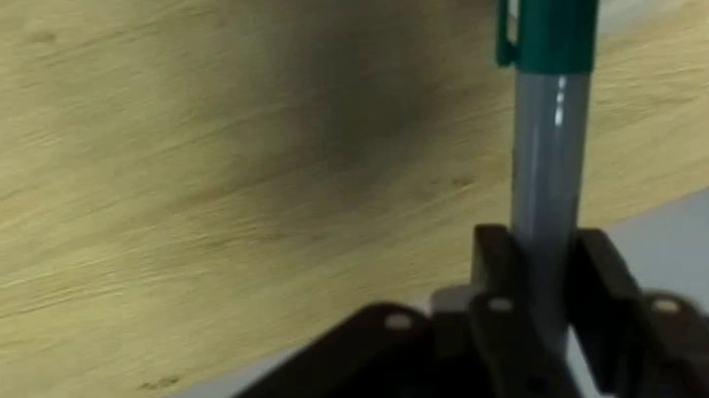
the green marker located at <554, 64> camera range - 144 mm
point <238, 8> z distance from camera - 365 mm
point <486, 35> observed depth - 410 mm
Euclidean the green marker located at <554, 64>–point <357, 53> - 261 mm
